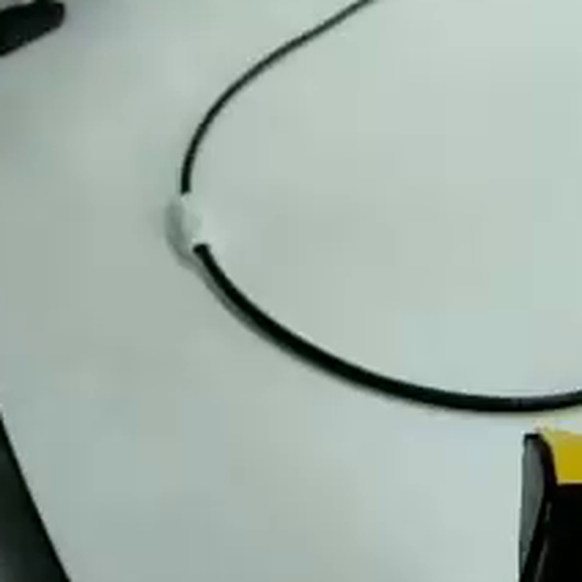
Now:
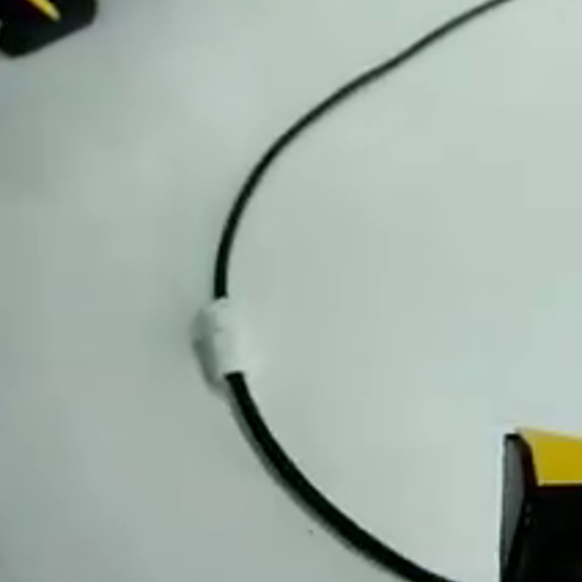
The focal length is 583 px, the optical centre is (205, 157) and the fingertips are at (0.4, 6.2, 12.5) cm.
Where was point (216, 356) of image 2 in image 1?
[185, 235]
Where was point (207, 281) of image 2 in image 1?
[174, 190]
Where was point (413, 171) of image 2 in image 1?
[347, 114]
